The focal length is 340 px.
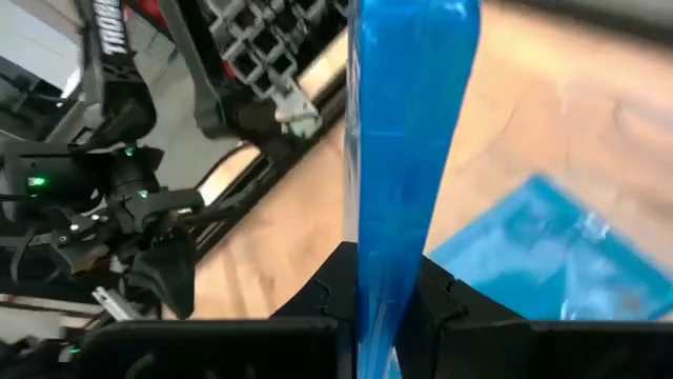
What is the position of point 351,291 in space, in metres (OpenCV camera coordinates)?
(0.003, 0.020, 0.069)

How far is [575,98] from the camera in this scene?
340 millimetres

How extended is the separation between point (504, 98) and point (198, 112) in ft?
1.271

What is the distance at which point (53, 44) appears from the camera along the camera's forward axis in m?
3.312

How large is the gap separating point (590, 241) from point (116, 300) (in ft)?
2.057

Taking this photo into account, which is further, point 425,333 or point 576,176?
point 576,176

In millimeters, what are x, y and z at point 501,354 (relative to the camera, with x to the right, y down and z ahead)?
(20, 20, 42)

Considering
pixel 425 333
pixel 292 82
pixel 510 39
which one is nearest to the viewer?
pixel 425 333

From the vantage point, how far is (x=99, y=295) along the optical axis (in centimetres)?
52.8

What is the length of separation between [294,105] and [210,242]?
0.902ft

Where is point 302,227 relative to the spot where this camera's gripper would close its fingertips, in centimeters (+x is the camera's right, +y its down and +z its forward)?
(-6.1, 3.5, 37.3)

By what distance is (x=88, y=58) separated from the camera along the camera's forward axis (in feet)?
1.167

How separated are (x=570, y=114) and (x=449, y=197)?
0.143 m

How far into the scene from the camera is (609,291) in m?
0.241

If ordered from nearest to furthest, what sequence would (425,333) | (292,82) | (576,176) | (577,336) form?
(577,336), (425,333), (576,176), (292,82)

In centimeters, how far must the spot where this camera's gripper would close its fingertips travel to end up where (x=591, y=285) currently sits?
23.1

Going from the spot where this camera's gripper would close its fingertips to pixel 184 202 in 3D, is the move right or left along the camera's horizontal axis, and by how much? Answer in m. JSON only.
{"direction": "left", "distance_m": 0.153}

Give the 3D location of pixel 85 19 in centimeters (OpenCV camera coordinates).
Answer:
(-26.5, -17.9, 35.4)

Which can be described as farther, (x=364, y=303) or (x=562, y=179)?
(x=562, y=179)

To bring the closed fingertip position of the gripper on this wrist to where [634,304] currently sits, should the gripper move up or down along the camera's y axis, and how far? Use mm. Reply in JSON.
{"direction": "down", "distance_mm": 60}

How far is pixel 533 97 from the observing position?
36.8 centimetres

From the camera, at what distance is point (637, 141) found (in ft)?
0.962

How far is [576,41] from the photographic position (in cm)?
36.6

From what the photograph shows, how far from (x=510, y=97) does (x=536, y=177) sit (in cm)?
11.9

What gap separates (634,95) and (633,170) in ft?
0.256

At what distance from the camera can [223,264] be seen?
54.6 cm

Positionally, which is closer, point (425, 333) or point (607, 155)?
point (425, 333)
